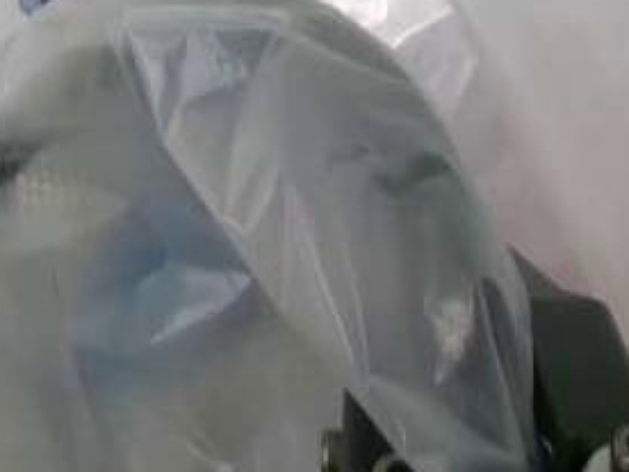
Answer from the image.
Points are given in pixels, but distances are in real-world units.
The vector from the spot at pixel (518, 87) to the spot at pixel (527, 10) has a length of 2.6cm.
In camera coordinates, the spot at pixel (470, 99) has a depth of 32.3cm.
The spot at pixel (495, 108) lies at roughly 32.5cm from the camera.
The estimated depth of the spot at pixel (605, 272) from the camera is 34.2cm.
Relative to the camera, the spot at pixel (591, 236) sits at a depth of 34.0cm.
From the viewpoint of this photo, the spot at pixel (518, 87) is 33.9cm away.
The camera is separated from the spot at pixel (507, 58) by 33.9cm.
